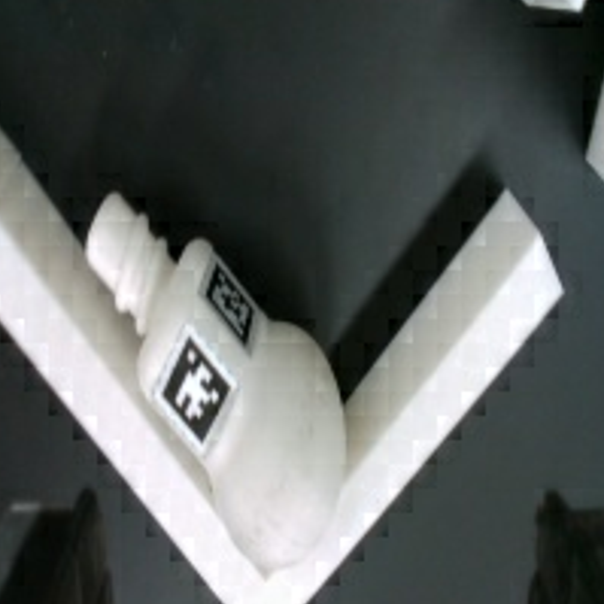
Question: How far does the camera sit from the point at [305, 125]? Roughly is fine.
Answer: Roughly 21 centimeters.

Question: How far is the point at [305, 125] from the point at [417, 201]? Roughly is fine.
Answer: Roughly 6 centimeters.

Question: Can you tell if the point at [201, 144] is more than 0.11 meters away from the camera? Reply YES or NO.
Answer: YES.

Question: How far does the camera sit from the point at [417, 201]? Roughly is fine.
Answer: Roughly 22 centimeters.

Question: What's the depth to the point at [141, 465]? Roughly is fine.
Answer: Roughly 21 centimeters.

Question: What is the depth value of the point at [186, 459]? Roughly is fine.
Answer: Roughly 21 centimeters.

